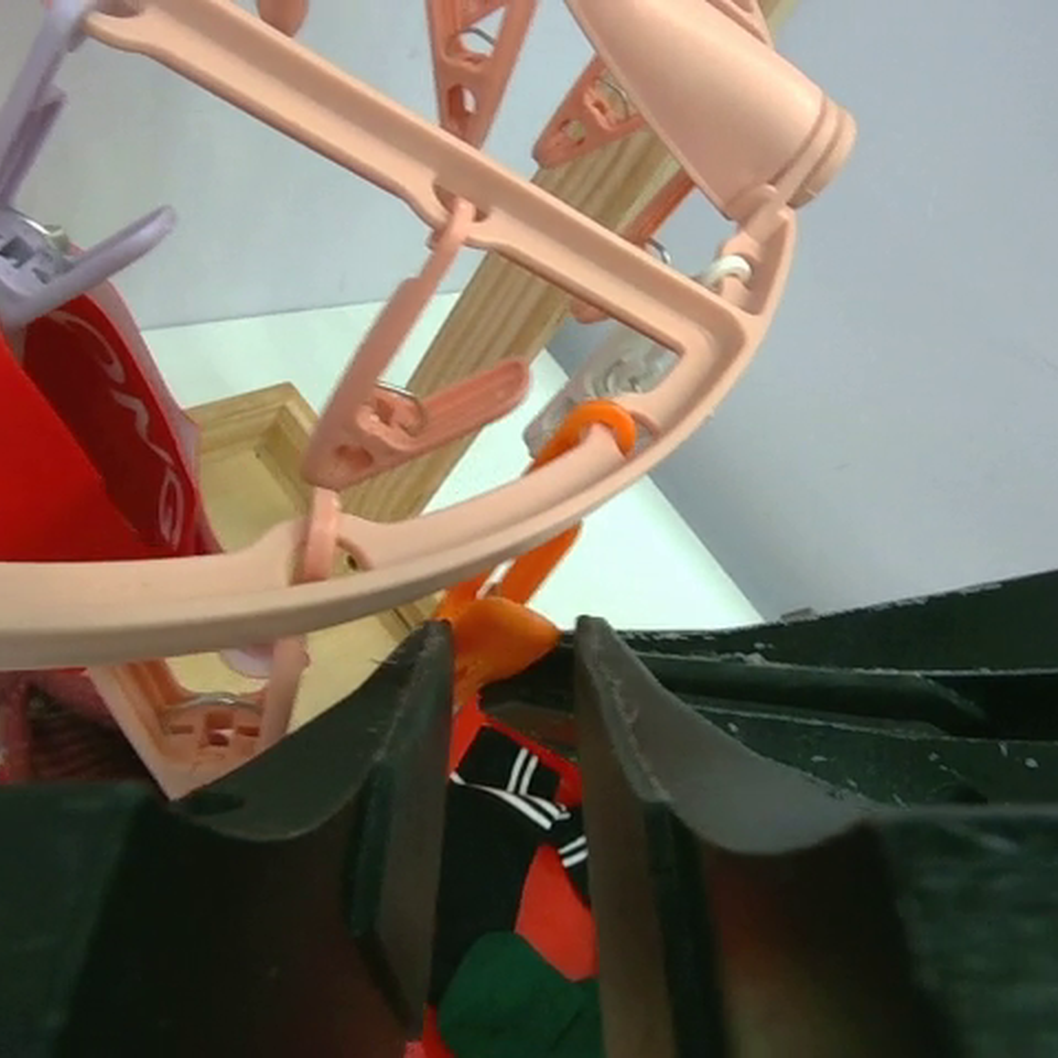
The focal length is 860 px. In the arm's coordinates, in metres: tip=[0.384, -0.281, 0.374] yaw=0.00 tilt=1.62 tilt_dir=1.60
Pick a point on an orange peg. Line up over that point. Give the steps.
Orange peg: pixel (505, 629)
Where the gripper would land: (488, 666)
Gap right in the image ≈ 0.000 m
Gap up in the image ≈ 0.005 m
Image right, in the arm's axes = (cos(yaw), sin(yaw)) = (cos(0.00), sin(0.00)) = (1.000, 0.000)
Image up, in the arm's axes = (-sin(yaw), cos(yaw)) = (0.000, 1.000)
Move = gap right × image right + gap up × image up = 0.000 × (1.000, 0.000) + 0.005 × (0.000, 1.000) = (0.000, 0.005) m
Goal = tip + move = (0.384, -0.281) + (0.000, 0.005) = (0.384, -0.276) m
Distance to move = √(0.000² + 0.005²) = 0.005 m
Lined up before the move (within 0.02 m)? 0.005 < 0.02, so yes
